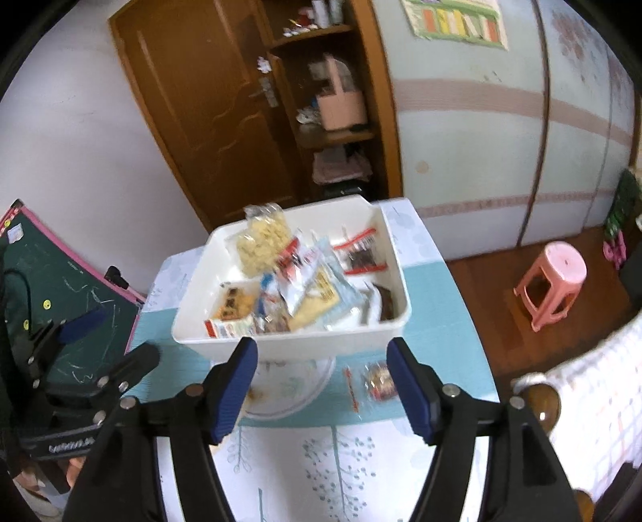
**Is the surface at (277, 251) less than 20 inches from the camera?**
yep

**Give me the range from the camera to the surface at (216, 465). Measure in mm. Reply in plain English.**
From where the picture was taken, the surface at (216, 465) is about 239 millimeters away.

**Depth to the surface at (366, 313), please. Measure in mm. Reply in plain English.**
The camera is separated from the surface at (366, 313) by 335 millimeters.

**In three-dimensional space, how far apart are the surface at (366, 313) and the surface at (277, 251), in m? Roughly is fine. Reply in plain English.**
The segment joining the surface at (366, 313) and the surface at (277, 251) has a length of 0.19 meters.

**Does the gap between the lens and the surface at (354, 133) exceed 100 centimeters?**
nope

